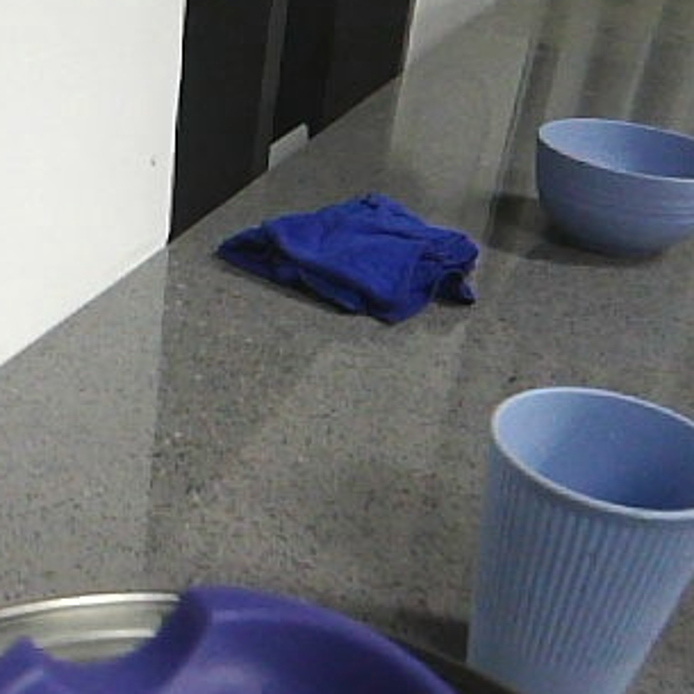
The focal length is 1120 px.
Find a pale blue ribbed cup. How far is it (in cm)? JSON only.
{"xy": [622, 556], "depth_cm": 35.5}
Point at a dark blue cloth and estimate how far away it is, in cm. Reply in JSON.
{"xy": [365, 253], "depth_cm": 73.4}
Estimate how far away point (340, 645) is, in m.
0.142
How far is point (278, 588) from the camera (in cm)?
47.1
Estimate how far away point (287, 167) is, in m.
0.972
